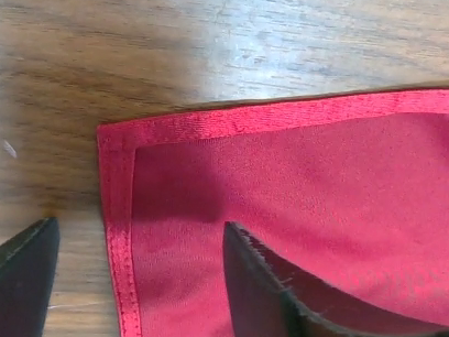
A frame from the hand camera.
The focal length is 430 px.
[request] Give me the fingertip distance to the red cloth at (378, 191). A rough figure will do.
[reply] around 92 millimeters
